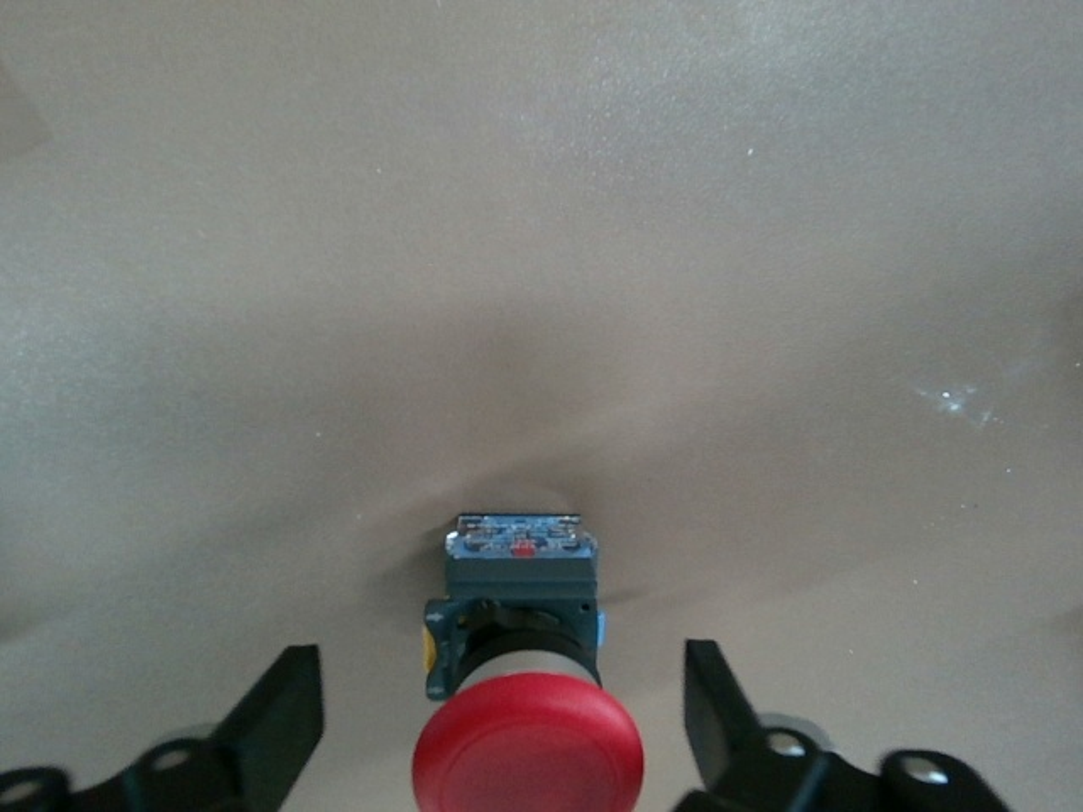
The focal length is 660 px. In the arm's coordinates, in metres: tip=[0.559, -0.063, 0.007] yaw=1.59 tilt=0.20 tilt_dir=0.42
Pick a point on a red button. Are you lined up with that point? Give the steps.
Red button: pixel (527, 746)
Where the gripper would land: (504, 622)
Error right in the picture ≈ 0.002 m
Error up in the picture ≈ 0.026 m (as if seen from straight overhead; perspective puts the point's pixel below the landing spot)
Picture right, in the arm's axes = (cos(yaw), sin(yaw)) = (cos(1.59), sin(1.59)) = (-0.019, 1.000)
Picture up, in the arm's axes = (-sin(yaw), cos(yaw)) = (-1.000, -0.019)
Move = error right × picture right + error up × picture up = 0.002 × (-0.019, 1.000) + 0.026 × (-1.000, -0.019) = (-0.026, 0.002) m
Goal = tip + move = (0.559, -0.063) + (-0.026, 0.002) = (0.533, -0.061) m
Length of the move = √((-0.026)² + 0.002²) = 0.026 m
Lined up (within 0.02 m)? 0.026 ≥ 0.02, so no
